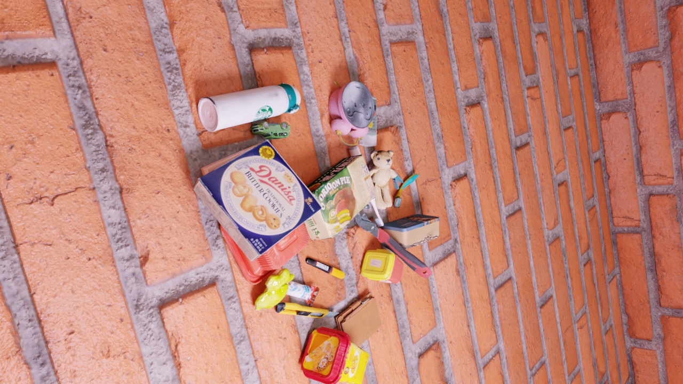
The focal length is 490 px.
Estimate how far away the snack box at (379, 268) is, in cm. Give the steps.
Edge pixels: (361, 266), (403, 266)
Actual span parallel to the image plane ≈ 10.8 cm
Span in pixels = 403 - 361 = 42 px
Depth = focal length · actual span / span in pixels = 490 · 10.8 / 42 = 126.0 cm
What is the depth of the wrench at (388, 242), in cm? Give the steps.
Edge pixels: (356, 215), (430, 276)
Actual span parallel to the image plane ≈ 24.6 cm
Span in pixels = √((430 - 356)² + (276 - 215)²) = 96 px
Depth = focal length · actual span / span in pixels = 490 · 24.6 / 96 = 125.6 cm
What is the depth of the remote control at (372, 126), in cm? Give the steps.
Edge pixels: (372, 96), (371, 146)
Actual span parallel to the image plane ≈ 13.2 cm
Span in pixels = √((372 - 371)² + (146 - 96)²) = 50 px
Depth = focal length · actual span / span in pixels = 490 · 13.2 / 50 = 129.4 cm
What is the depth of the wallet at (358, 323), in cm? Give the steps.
Edge pixels: (338, 329), (375, 299)
Actual span parallel to the image plane ≈ 12.0 cm
Span in pixels = √((375 - 338)² + (329 - 299)²) = 48 px
Depth = focal length · actual span / span in pixels = 490 · 12.0 / 48 = 122.5 cm
